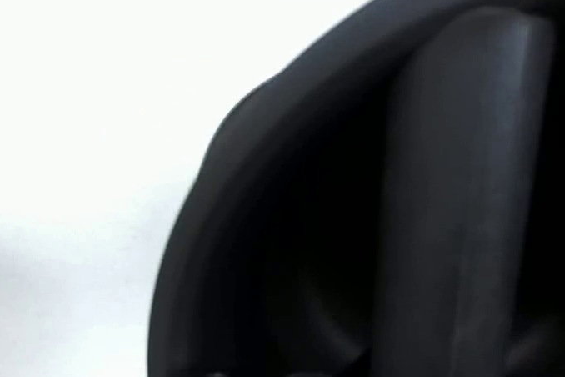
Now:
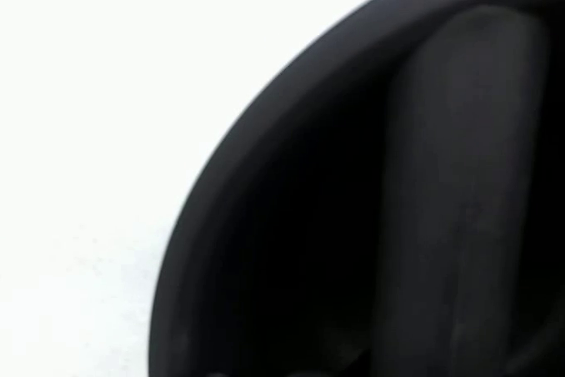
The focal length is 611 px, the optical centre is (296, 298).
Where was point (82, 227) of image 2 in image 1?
[105, 106]
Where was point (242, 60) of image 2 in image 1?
[262, 20]
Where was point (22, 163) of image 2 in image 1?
[75, 42]
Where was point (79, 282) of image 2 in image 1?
[90, 148]
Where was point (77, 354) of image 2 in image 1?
[71, 203]
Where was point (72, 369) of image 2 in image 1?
[64, 214]
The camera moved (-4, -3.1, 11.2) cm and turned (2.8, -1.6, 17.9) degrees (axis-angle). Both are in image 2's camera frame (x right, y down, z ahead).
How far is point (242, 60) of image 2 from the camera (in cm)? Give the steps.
In image 1: (262, 20)
Lens distortion: small
Without the rotation = (262, 20) rotated by (-2.8, 1.6, -17.9) degrees = (202, 76)
Shift in x = 202 - 242 = -40 px
Pixels from centre = 202 - 296 = -94 px
Depth = (focal length · move right - pixels from centre · move ahead) / shift = (611 · (-4) - (-94) · 11.2) / (-40) = (-2444 - (-1052.8)) / (-40) = -1391.2 / (-40) = 34.8 cm
